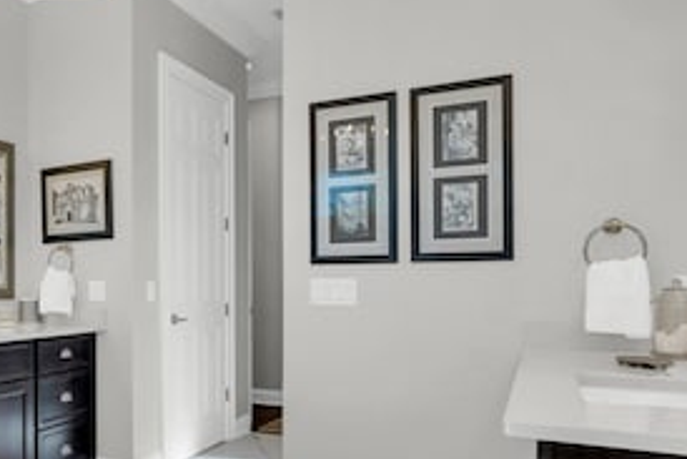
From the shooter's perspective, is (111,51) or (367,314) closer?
(367,314)

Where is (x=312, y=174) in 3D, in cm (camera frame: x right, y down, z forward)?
(-17, -23, 271)

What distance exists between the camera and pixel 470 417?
8.03ft

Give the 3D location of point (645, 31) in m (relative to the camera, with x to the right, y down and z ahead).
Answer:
(0.99, -0.66, 2.40)

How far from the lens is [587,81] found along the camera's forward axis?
244 cm

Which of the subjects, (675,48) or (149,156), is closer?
(675,48)

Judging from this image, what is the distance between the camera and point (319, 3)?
9.10 feet

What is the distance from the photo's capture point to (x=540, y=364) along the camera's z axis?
1.94 m

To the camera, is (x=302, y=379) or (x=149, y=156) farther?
(x=149, y=156)

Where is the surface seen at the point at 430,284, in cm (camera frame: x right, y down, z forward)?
(31, 23, 255)

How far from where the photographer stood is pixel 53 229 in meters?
3.33

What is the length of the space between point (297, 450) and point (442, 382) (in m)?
0.70

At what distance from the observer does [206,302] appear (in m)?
3.95

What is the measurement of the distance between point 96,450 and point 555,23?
3.00m

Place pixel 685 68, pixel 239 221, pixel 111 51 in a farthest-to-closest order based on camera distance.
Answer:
pixel 239 221 > pixel 111 51 > pixel 685 68

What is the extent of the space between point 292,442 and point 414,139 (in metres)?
1.39

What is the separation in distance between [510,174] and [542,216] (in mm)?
197

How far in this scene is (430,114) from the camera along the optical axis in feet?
8.47

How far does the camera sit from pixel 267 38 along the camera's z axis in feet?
15.0

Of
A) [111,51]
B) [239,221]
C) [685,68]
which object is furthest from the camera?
[239,221]

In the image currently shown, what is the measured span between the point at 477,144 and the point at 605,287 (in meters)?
0.70

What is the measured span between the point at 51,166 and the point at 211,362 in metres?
1.63

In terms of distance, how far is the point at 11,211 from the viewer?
3.26 metres
